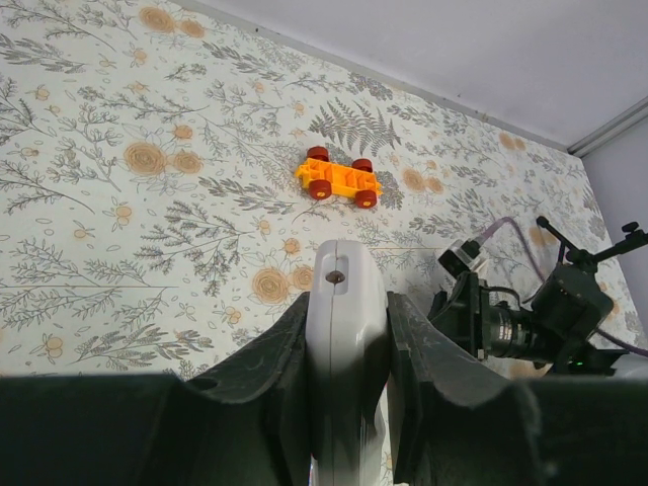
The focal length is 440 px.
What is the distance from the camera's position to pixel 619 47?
69.0 centimetres

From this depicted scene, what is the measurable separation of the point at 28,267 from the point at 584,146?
1.010m

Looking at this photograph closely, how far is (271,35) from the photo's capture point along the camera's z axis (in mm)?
631

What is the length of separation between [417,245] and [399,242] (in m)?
0.031

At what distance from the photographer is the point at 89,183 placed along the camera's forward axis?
42.6 cm

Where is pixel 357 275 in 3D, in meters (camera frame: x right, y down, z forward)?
(0.009, 0.009, 0.115)

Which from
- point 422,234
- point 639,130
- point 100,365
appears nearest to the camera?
point 100,365

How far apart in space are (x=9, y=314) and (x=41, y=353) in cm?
3.9

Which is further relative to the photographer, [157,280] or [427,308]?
[427,308]

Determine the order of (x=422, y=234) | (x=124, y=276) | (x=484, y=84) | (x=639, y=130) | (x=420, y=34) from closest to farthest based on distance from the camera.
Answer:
(x=124, y=276) → (x=422, y=234) → (x=420, y=34) → (x=484, y=84) → (x=639, y=130)

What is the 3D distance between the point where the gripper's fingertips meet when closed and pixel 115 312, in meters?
0.309

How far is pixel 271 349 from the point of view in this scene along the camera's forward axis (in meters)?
0.094

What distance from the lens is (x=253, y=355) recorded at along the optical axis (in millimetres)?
91

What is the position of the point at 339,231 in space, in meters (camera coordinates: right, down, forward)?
(0.021, -0.014, 0.533)

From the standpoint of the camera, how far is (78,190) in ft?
1.375

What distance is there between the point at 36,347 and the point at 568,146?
101.5cm

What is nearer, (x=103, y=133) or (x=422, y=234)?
(x=103, y=133)

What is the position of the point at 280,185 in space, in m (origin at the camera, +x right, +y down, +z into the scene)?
(-0.049, -0.067, 0.522)

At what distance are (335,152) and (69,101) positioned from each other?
0.299 metres

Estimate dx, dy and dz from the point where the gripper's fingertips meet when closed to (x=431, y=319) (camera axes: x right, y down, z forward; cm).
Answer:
(10.5, 6.2, 31.1)

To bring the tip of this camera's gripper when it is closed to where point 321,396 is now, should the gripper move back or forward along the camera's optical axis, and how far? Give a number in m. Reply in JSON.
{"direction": "back", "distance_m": 0.046}

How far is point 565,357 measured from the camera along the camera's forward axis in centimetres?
44.3

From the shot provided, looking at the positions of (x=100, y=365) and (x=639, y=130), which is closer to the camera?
(x=100, y=365)

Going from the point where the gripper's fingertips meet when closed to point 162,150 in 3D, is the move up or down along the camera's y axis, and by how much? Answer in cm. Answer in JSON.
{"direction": "up", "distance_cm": 11.7}

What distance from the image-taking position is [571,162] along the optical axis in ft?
2.917

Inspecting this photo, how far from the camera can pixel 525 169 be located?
792 mm

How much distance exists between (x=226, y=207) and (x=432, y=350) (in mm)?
414
